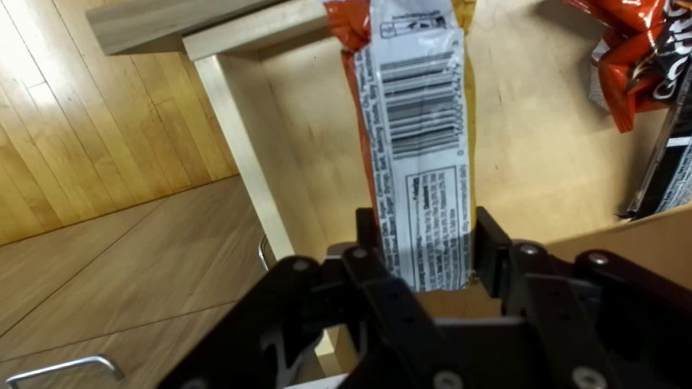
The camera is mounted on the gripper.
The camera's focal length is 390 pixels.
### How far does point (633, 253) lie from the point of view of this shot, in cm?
33

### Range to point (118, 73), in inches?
38

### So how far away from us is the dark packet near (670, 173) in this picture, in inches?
11

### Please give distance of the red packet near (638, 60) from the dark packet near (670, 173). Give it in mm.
90

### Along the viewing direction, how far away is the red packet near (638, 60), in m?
0.24

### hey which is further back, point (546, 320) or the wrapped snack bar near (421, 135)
wrapped snack bar near (421, 135)

